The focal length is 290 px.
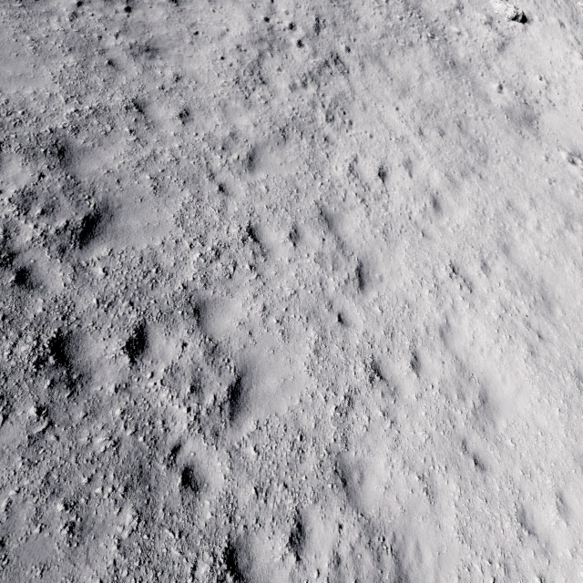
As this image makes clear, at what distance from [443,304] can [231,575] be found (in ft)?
23.2

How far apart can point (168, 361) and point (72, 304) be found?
181 cm

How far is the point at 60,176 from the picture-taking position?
18.2 ft

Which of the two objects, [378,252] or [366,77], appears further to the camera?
[366,77]

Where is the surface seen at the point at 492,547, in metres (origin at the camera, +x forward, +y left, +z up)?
(5.57, -3.84, -4.90)

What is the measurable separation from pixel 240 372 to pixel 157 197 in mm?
4057

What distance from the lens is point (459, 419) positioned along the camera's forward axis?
6.49 metres

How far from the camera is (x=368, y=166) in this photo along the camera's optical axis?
9086 millimetres

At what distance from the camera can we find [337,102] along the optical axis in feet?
32.7

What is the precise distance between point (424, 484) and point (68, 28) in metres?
12.8

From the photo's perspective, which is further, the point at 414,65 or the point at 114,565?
the point at 414,65

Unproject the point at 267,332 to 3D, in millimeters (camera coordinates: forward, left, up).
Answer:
(5875, 487, -835)

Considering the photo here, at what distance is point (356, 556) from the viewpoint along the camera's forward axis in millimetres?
4875

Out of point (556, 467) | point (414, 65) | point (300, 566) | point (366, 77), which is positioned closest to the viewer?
point (300, 566)

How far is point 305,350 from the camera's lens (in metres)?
6.02

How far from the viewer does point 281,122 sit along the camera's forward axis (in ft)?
28.2

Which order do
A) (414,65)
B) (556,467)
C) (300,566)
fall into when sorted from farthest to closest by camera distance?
(414,65) → (556,467) → (300,566)

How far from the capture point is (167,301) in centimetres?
544

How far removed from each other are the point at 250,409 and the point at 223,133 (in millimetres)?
6756

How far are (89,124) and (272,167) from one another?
4107mm

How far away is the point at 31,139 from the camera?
5.60 m

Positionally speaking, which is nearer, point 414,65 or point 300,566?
point 300,566

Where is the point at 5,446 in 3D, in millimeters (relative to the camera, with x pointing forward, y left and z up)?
(3834, 3768, -2043)
